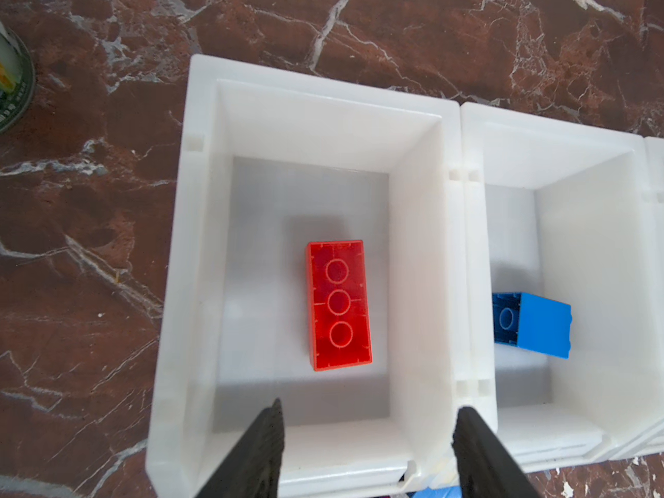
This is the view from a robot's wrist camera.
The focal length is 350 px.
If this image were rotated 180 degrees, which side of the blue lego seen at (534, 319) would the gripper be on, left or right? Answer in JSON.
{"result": "right"}
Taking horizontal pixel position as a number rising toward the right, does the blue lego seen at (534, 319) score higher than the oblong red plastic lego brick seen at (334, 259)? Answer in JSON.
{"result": "yes"}
